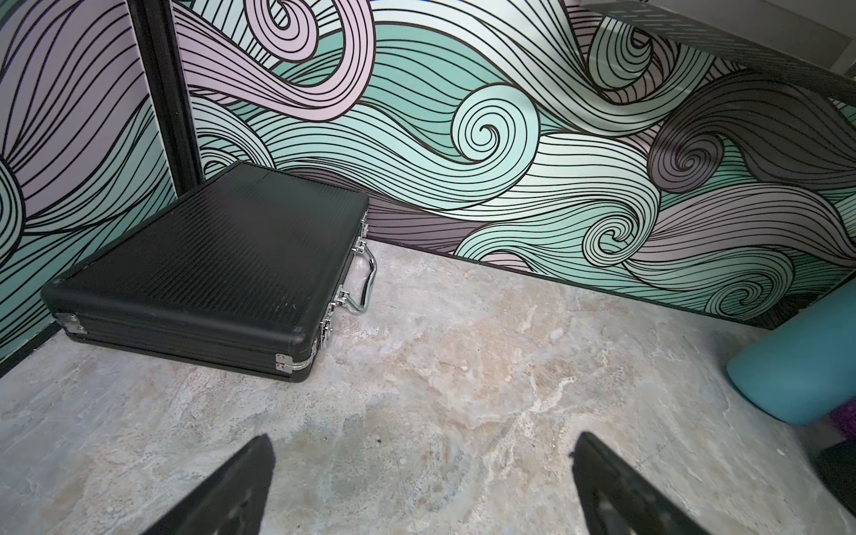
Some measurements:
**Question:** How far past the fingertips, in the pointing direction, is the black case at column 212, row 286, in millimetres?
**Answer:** That'd be 182 mm.

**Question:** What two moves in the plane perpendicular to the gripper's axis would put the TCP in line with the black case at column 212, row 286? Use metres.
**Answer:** Move 0.195 m to the left and 0.049 m down.

